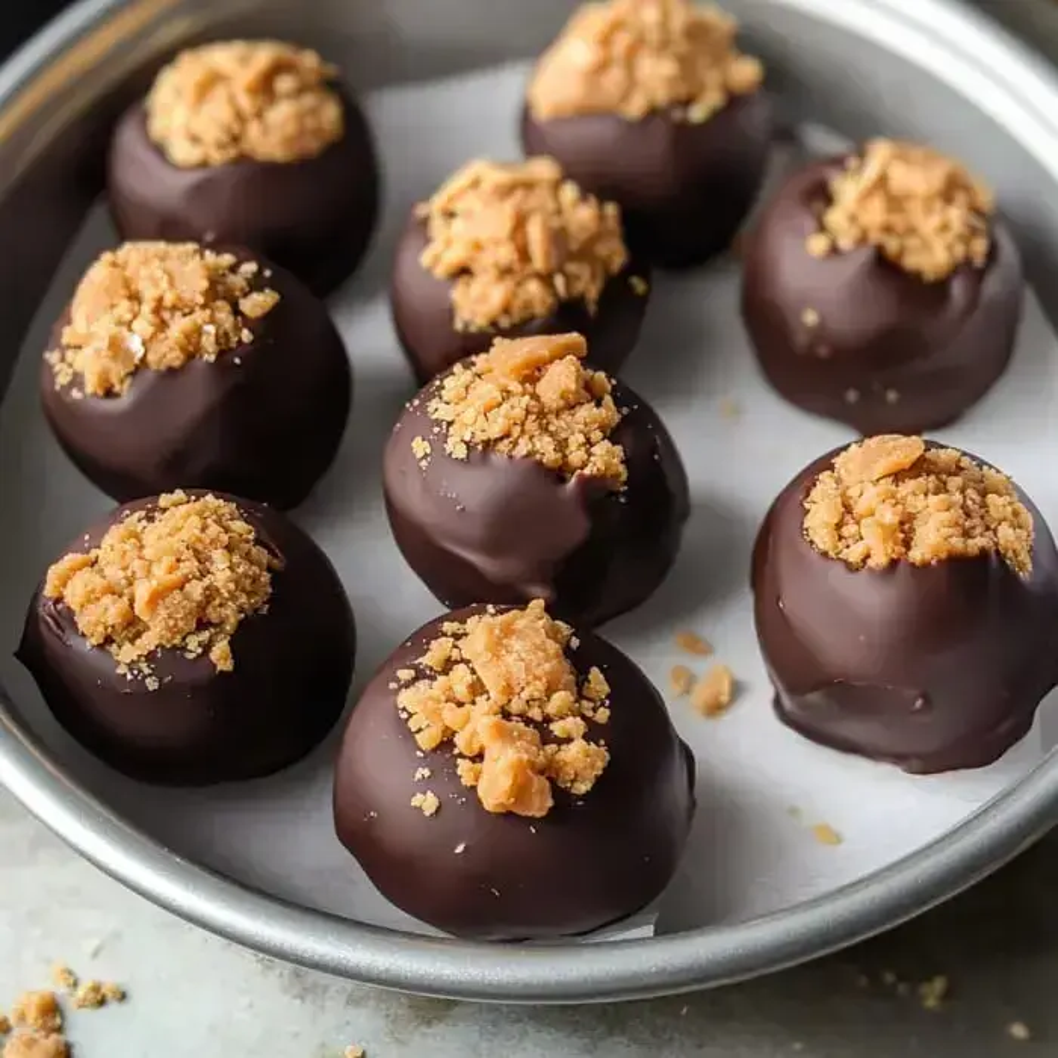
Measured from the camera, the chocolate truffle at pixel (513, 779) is 0.242 meters away.
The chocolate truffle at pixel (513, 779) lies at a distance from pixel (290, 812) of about 0.040 meters.
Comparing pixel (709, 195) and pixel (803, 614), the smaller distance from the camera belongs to pixel (803, 614).
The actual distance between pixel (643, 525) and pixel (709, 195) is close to 0.060 meters.
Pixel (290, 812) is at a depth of 0.271 meters.
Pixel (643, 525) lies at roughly 0.274 meters from the camera.
